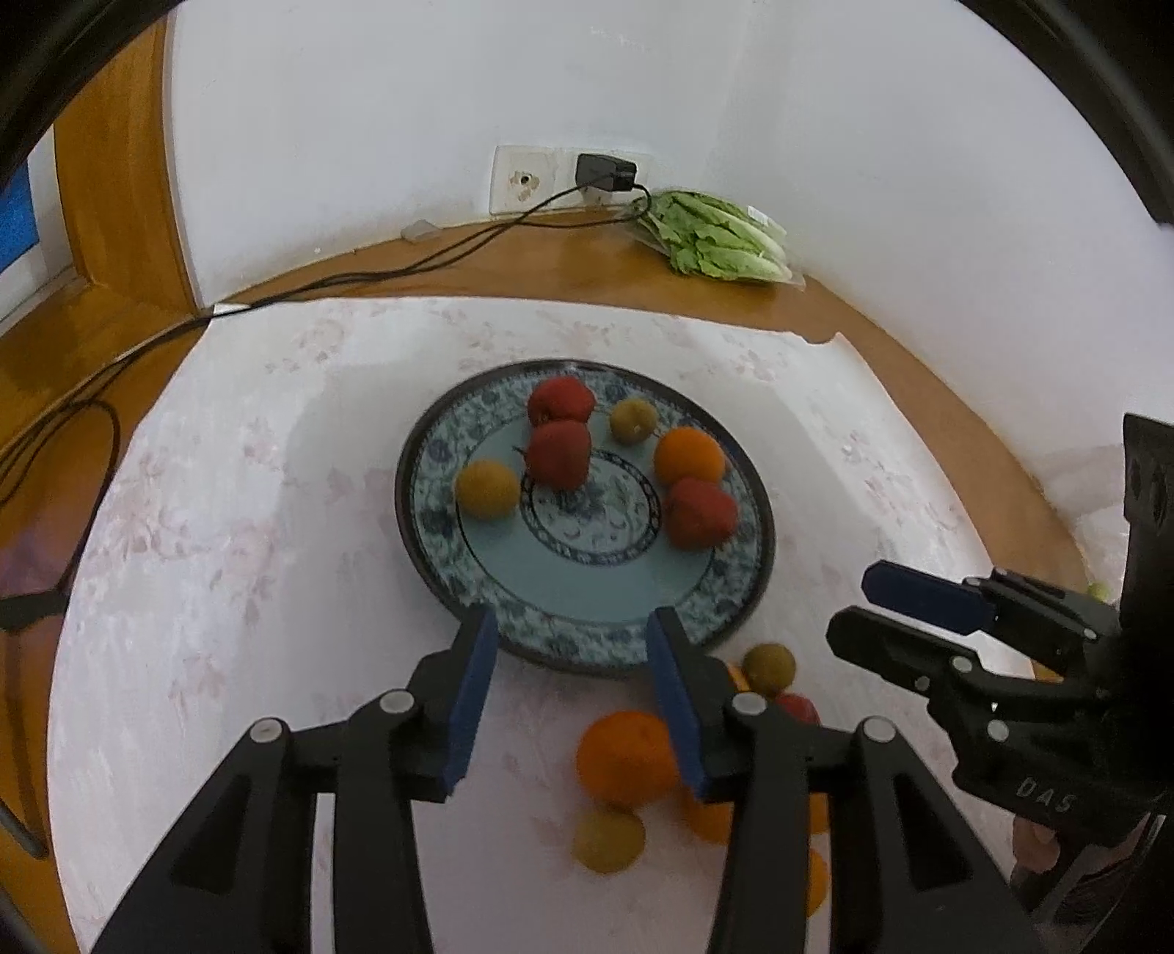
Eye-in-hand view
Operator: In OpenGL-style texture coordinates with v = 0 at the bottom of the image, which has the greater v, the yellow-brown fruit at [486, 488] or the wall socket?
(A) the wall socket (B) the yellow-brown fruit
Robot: A
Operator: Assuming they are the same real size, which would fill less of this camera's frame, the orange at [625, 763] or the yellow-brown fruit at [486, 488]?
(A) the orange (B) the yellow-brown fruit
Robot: B
